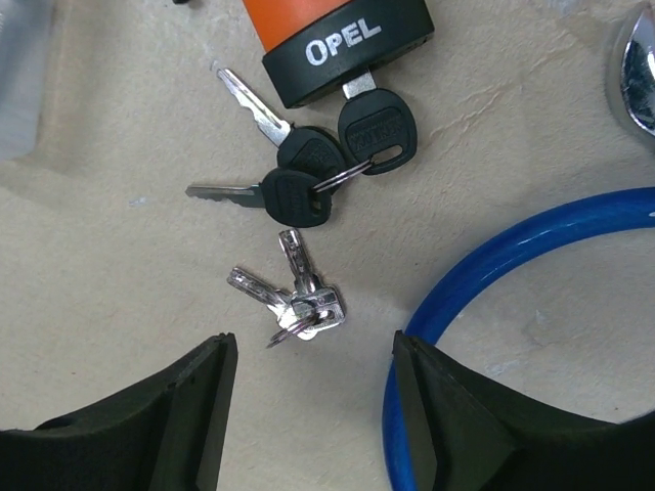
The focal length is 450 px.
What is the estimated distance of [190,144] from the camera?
6.14 inches

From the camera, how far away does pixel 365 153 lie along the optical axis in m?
0.13

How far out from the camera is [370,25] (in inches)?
4.46

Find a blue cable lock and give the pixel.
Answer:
[544, 230]

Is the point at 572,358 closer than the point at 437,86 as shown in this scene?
No

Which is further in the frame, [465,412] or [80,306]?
[80,306]

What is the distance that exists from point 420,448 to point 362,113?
9.1 cm

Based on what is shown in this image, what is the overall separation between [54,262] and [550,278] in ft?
0.63

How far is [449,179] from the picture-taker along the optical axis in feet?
0.49

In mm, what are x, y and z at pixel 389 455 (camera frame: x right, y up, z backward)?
(26, -88, -184)

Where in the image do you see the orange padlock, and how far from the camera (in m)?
(330, 26), 0.114 m

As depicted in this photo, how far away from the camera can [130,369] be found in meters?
0.20

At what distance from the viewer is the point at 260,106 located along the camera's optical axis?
14.6 cm

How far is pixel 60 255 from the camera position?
18.0cm

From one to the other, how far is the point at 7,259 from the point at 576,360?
0.23m

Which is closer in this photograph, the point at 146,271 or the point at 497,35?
the point at 497,35

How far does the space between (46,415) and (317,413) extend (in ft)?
0.45

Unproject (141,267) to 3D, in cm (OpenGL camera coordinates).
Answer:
(-7.5, -0.9, -17.7)

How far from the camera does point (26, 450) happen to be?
0.04 m
